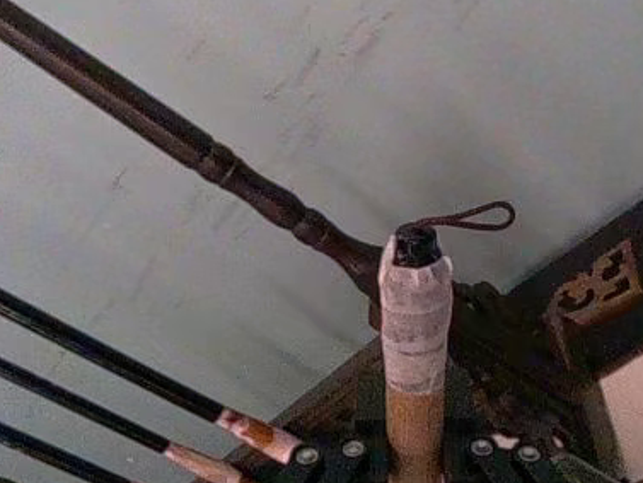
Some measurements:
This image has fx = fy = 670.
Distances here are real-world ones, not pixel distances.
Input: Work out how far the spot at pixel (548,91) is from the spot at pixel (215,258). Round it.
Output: about 22 centimetres
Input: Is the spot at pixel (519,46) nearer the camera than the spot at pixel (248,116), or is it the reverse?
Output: the spot at pixel (519,46)
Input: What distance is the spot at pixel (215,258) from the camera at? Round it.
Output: about 43 centimetres
